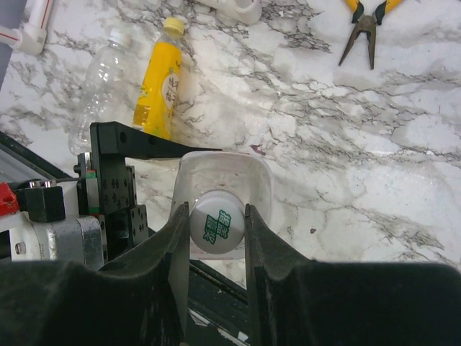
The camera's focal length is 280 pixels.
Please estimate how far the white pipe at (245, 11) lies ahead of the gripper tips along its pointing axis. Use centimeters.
Approximately 32.5 cm
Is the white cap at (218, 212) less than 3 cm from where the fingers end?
Yes
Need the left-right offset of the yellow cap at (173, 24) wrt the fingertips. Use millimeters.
80 mm to the left
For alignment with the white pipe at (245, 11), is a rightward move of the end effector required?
Yes
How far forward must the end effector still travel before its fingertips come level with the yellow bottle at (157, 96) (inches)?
Approximately 10.2 in
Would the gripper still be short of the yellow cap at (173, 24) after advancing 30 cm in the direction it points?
Yes
